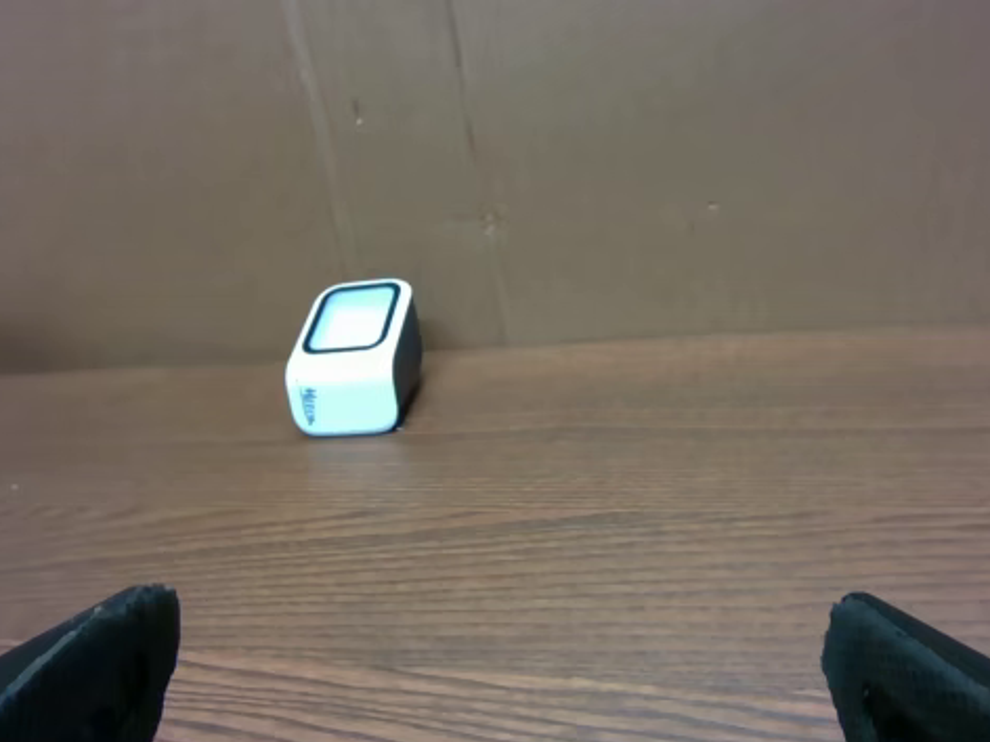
Q1. Would the gripper still be short of the white barcode scanner at (353, 367) after advancing 100 cm in the direction it points? (Y/N)
A1. N.

